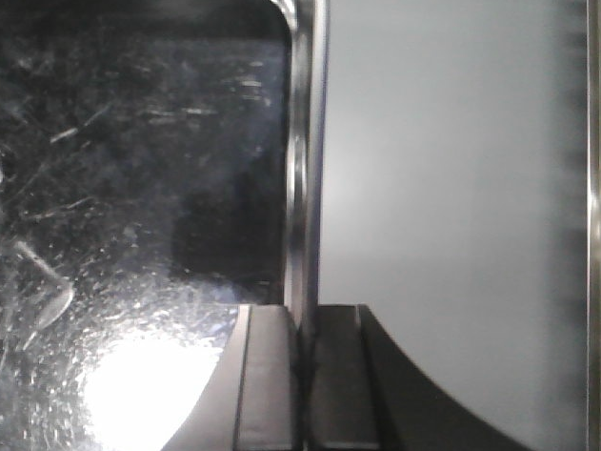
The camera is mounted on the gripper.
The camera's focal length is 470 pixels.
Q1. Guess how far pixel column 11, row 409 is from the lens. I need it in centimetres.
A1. 15.9 centimetres

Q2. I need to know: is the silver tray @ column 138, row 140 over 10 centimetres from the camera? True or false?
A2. true

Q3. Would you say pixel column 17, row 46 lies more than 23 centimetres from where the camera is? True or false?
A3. false

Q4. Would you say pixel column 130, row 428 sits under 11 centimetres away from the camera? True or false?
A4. false

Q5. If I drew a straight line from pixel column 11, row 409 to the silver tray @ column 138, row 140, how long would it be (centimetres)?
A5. 9.9 centimetres

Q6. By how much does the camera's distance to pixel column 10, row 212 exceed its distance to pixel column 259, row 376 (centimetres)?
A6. 7.5 centimetres

